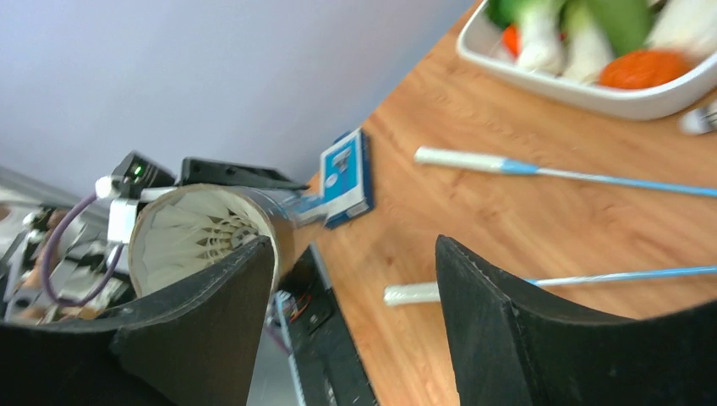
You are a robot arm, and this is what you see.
L/R of the white feather shuttlecock w.r.t. gripper - left
the white racket handle near (484, 162) distance from fingertips - 0.421 m
forward gap from the fingertips along the approach axis to the white feather shuttlecock - 0.020 m
